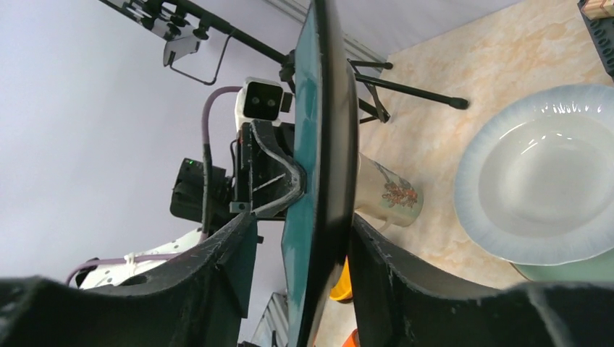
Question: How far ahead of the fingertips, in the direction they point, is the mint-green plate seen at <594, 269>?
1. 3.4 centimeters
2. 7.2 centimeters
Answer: 1.

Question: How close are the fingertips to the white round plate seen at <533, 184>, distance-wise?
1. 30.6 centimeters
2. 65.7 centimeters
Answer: 1.

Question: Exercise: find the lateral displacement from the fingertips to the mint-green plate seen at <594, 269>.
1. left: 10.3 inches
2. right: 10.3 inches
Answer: 2.

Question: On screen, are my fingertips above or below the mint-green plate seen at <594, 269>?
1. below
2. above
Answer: 2.

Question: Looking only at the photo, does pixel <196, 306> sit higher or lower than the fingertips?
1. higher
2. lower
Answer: 2.

